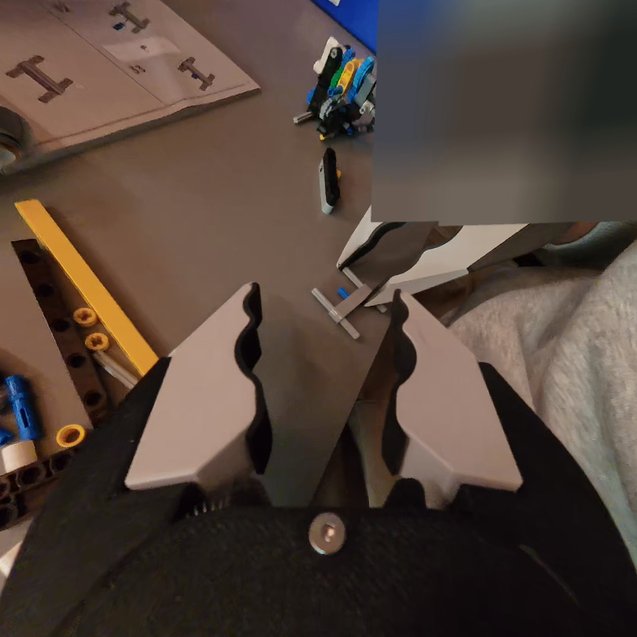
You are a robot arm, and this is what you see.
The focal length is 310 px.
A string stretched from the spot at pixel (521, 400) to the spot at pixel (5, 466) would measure 15.3 centimetres.
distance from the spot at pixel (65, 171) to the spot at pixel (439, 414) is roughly 20.4 centimetres
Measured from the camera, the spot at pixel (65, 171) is 16.3 centimetres away.
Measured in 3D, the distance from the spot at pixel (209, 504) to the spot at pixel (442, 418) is 5.5 centimetres.
